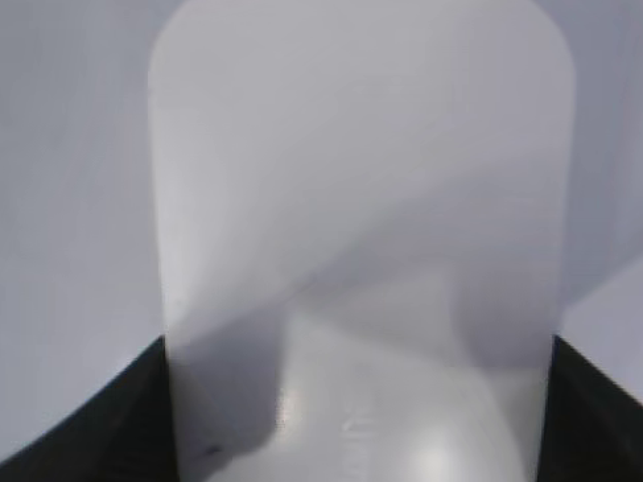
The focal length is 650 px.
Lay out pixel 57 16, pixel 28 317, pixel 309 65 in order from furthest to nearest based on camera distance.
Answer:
1. pixel 28 317
2. pixel 57 16
3. pixel 309 65

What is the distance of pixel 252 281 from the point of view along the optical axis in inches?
3.84

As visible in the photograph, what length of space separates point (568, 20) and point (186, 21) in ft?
0.23

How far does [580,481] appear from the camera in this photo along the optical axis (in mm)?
89

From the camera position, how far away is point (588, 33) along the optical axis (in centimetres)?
11.9

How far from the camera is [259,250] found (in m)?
0.10

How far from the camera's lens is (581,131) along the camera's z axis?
126 mm

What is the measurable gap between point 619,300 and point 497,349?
0.179 feet

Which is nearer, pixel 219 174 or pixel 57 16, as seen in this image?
pixel 219 174

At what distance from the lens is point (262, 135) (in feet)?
0.30

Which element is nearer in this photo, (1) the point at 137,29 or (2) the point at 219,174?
(2) the point at 219,174

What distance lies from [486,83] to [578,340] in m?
0.08

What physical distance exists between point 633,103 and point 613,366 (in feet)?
0.19

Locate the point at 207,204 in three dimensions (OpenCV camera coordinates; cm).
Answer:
(-1.6, -0.5, 9.5)

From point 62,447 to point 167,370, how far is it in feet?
0.07

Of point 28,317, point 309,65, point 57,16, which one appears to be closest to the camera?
point 309,65

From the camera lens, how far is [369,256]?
9.6 cm

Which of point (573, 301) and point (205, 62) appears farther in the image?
point (573, 301)

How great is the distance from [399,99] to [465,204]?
0.02 metres

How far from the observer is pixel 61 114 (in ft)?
0.42

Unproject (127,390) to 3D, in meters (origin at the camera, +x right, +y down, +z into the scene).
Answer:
(-0.028, 0.022, 0.096)

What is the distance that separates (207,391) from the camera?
4.05 inches

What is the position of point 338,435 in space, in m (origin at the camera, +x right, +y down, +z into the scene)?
(0.003, 0.031, 0.105)
